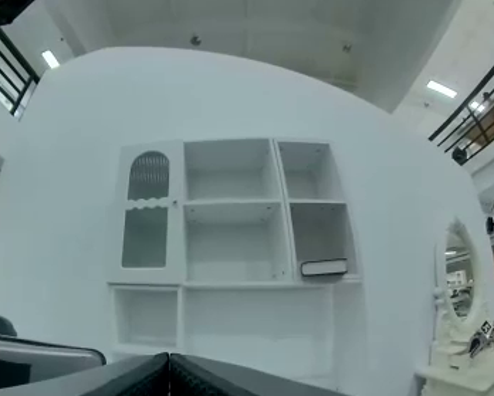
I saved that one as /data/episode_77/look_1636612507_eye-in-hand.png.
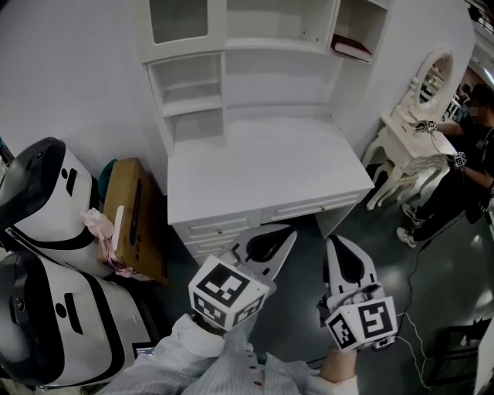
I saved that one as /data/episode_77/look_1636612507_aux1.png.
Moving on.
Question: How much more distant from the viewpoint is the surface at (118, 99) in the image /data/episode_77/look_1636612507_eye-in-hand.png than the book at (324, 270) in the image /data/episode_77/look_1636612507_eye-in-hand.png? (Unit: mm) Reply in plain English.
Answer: Just about 658 mm.

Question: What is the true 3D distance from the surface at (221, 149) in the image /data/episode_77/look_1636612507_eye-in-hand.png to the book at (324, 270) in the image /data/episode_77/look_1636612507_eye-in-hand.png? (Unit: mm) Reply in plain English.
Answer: My estimate is 678 mm.

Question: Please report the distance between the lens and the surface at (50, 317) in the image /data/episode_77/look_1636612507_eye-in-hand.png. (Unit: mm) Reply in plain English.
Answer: It's 683 mm away.

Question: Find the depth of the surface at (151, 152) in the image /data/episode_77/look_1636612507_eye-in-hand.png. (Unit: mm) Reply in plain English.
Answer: Depth: 910 mm.

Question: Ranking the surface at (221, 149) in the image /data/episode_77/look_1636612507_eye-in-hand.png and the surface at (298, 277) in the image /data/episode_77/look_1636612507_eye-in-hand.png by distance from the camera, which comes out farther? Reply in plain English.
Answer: The surface at (221, 149) in the image /data/episode_77/look_1636612507_eye-in-hand.png is the more distant one.

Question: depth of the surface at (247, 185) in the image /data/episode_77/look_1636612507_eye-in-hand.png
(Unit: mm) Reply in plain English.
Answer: It's 1165 mm away.

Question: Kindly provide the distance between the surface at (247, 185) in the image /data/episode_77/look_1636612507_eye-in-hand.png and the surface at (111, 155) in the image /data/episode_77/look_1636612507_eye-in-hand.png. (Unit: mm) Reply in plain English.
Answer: Approximately 834 mm.

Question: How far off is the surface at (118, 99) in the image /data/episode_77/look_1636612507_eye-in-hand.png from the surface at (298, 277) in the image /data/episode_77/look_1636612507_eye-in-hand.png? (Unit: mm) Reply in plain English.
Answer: I get 1651 mm.

